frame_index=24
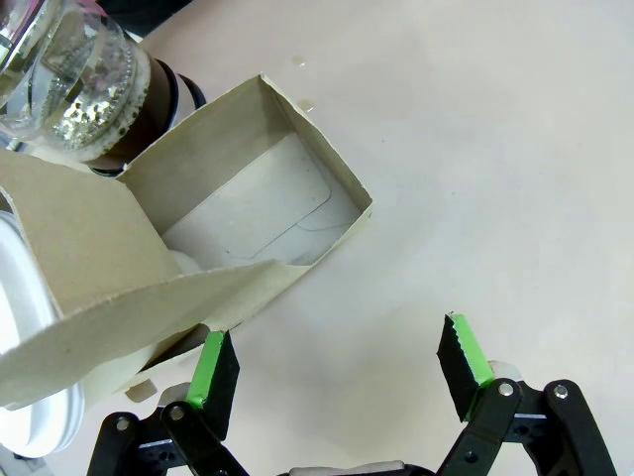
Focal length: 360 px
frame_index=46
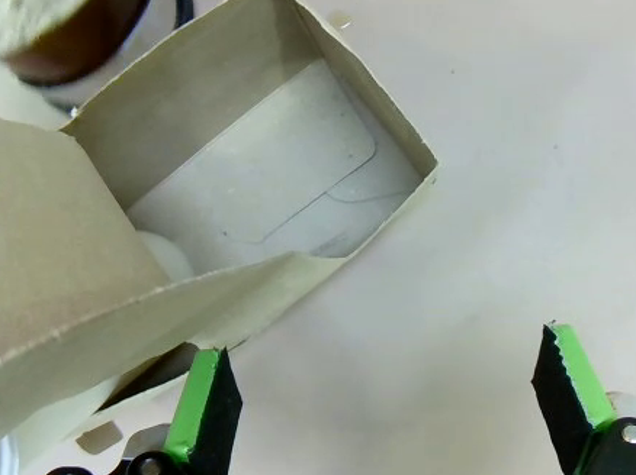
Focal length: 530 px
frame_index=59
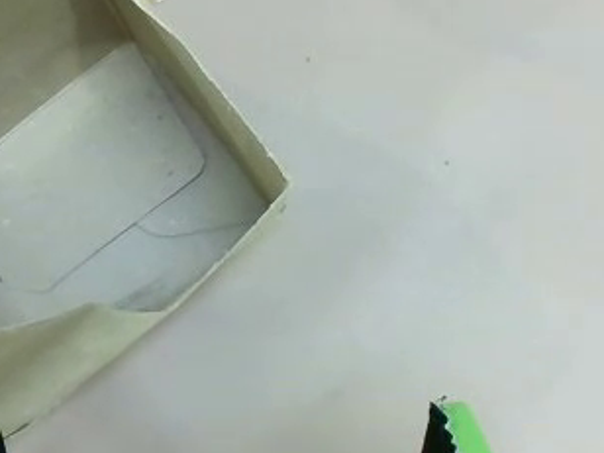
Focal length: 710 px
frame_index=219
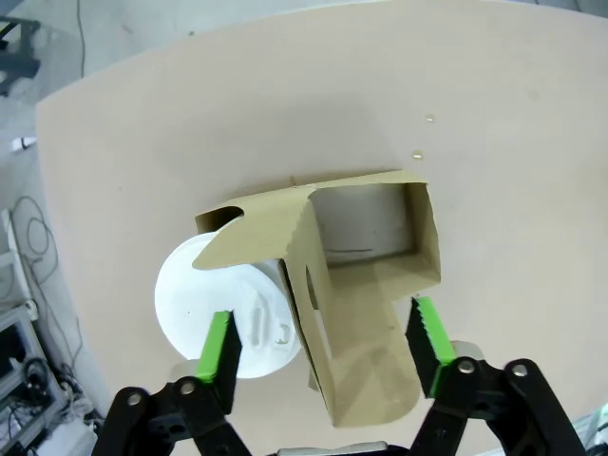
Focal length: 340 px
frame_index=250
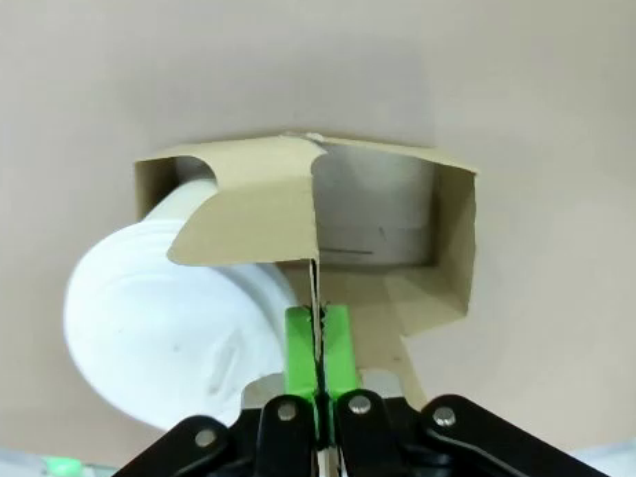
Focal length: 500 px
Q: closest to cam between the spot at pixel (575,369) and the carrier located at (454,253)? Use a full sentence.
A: When the spot at pixel (575,369) and the carrier located at (454,253) are compared by distance to the camera, the closer is the carrier located at (454,253).
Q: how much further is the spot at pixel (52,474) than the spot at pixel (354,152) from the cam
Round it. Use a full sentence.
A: The spot at pixel (52,474) is farther from the camera than the spot at pixel (354,152) by 22cm.
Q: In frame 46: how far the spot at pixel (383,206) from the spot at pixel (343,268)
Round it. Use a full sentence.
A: A straight line from the spot at pixel (383,206) to the spot at pixel (343,268) would be 3cm long.
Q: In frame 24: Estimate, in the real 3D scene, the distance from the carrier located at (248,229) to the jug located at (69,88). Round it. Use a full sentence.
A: Between the carrier located at (248,229) and the jug located at (69,88), the distance is 15cm.
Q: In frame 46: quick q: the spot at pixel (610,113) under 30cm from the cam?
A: Yep
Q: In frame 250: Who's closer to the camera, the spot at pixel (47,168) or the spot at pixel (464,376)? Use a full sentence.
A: Comparing the spot at pixel (47,168) with the spot at pixel (464,376), the nearer to the camera is the spot at pixel (47,168).
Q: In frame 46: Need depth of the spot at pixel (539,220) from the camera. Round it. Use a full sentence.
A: In camera coordinates, the spot at pixel (539,220) has a depth of 22cm.
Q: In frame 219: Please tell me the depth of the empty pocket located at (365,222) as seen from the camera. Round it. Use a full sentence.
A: The camera sees the empty pocket located at (365,222) at a depth of 34cm.
